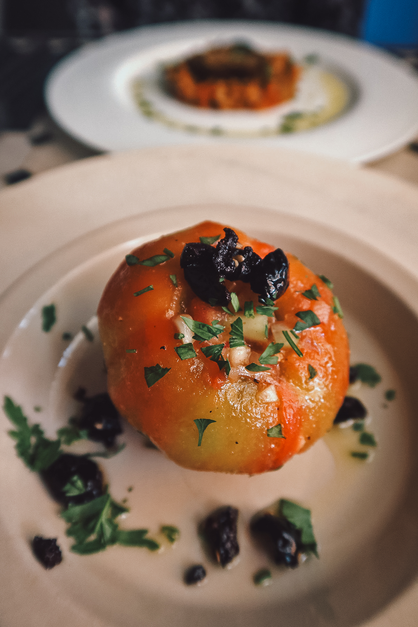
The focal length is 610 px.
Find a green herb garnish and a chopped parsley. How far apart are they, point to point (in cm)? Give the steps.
Green herb garnish: pixel (31, 439), depth: about 18.3 cm
Chopped parsley: pixel (300, 523), depth: about 17.3 cm
Difference across the image: about 8.2 cm
Depth difference = 18.3 - 17.3 = 1.0 cm
Total distance = sqrt(difference across the image^2 + depth difference^2) = sqrt(8.2^2 + 1.0^2) = 8.3 cm
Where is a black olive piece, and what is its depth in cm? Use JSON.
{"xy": [222, 534], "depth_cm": 16.8}
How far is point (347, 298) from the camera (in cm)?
22.9
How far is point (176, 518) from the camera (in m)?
0.175
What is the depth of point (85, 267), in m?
0.218
